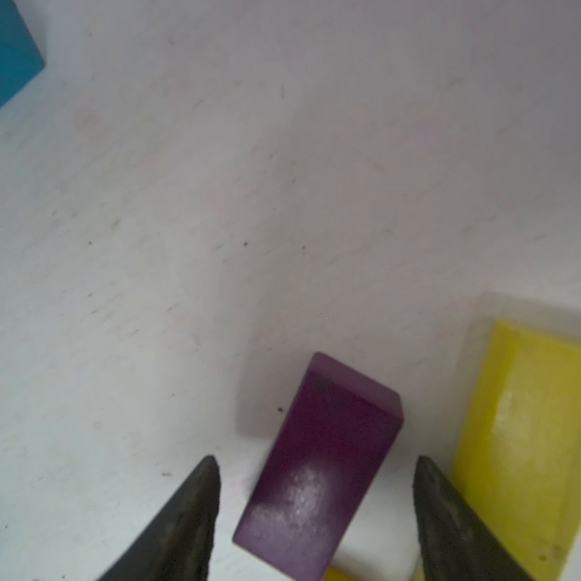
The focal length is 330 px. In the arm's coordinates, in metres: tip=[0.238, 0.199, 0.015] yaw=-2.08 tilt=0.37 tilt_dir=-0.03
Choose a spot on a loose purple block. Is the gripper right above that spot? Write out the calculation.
Loose purple block: pixel (325, 432)
Where the gripper would land: (311, 474)
Offset right in the image: about 0.004 m
Offset up in the image: about 0.016 m
Image right, in the arm's axes = (cos(yaw), sin(yaw)) = (cos(-2.08), sin(-2.08)) = (-0.487, -0.873)
Image up, in the arm's axes = (-sin(yaw), cos(yaw)) = (0.873, -0.487)
Move = offset right * image right + offset up * image up = 0.004 * (-0.487, -0.873) + 0.016 * (0.873, -0.487) = (0.012, -0.011) m
New position = tip + move = (0.238, 0.199) + (0.012, -0.011) = (0.250, 0.188) m
Length of the move = sqrt(0.012^2 + (-0.011)^2) = 0.016 m
Lined up (within 0.02 m)? 0.016 < 0.02, so yes
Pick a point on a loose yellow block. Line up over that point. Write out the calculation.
Loose yellow block: pixel (547, 442)
Where the gripper would land: (311, 474)
Offset right in the image: about 0.058 m
Offset up in the image: about 0.019 m
Image right, in the arm's axes = (cos(yaw), sin(yaw)) = (cos(-2.08), sin(-2.08)) = (-0.487, -0.873)
Image up, in the arm's axes = (-sin(yaw), cos(yaw)) = (0.873, -0.487)
Move = offset right * image right + offset up * image up = 0.058 * (-0.487, -0.873) + 0.019 * (0.873, -0.487) = (-0.012, -0.060) m
New position = tip + move = (0.238, 0.199) + (-0.012, -0.060) = (0.226, 0.139) m
Length of the move = sqrt((-0.012)^2 + (-0.060)^2) = 0.061 m
Already lined up (within 0.02 m)? 0.061 >= 0.02, so no
